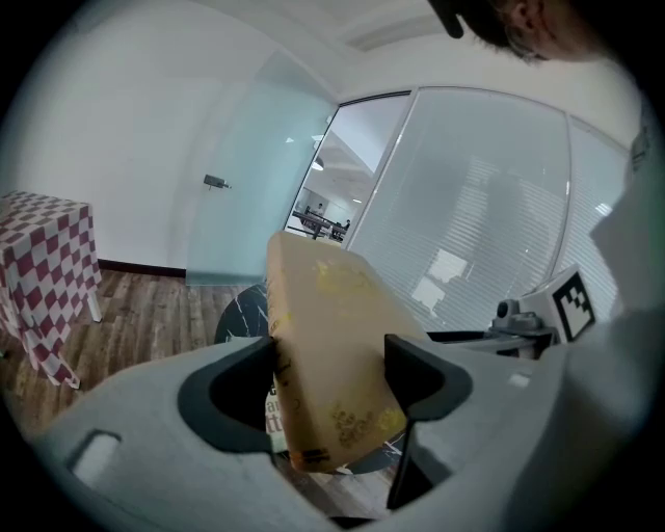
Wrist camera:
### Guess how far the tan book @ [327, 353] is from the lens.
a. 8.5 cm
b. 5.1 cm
a.

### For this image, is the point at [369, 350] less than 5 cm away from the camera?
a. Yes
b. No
b.

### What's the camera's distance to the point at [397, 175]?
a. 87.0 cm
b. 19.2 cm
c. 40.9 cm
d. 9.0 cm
a.

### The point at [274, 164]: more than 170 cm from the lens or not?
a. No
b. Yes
a.

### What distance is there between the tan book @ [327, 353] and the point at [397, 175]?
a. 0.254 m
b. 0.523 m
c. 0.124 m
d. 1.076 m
d.

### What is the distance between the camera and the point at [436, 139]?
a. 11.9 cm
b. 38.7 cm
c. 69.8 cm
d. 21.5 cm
c.

